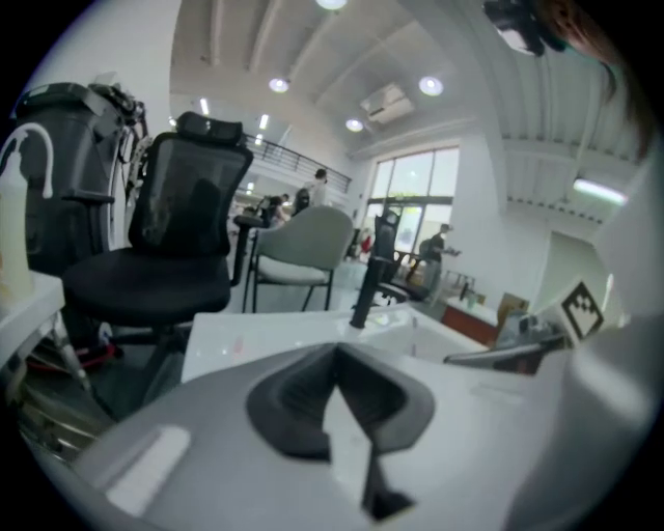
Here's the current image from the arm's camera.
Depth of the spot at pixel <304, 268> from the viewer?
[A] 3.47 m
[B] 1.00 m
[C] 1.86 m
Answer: [B] 1.00 m
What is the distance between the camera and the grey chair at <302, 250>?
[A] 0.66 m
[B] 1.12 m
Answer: [A] 0.66 m
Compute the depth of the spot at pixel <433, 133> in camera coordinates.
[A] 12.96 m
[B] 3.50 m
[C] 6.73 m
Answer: [B] 3.50 m
